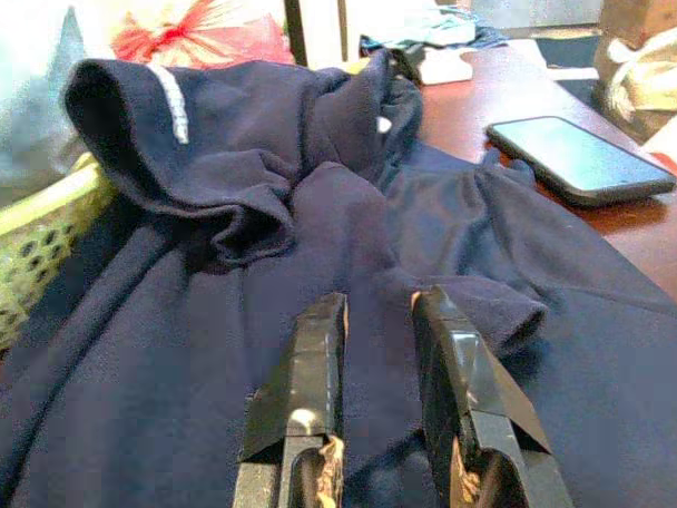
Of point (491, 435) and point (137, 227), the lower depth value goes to point (491, 435).
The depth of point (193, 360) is 17.8 centimetres.
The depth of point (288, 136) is 27.7 centimetres.
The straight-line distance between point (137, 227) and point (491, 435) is 20.7 centimetres.
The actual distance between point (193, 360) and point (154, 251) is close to 6.8 centimetres.
